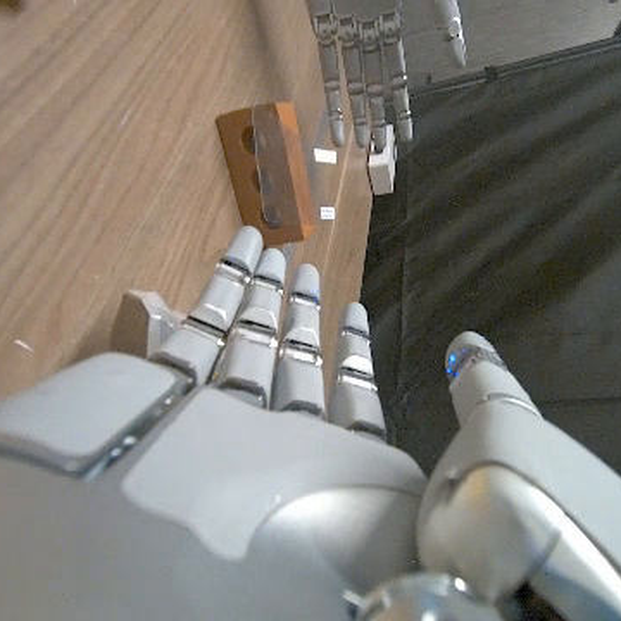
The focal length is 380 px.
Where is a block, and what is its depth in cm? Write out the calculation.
Pixel: (266, 169)
Opposite edges: (232, 184), (306, 166)
Size in pixels = √((306 - 232)² + (184 - 166)²) = 76 px
Physical size ≈ 6.3 cm
Depth = focal length × physical size / size in pixels = 380 × 6.3 / 76 = 31.5 cm
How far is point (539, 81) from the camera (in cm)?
89.2
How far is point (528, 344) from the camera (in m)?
0.59
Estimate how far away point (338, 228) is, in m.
0.62
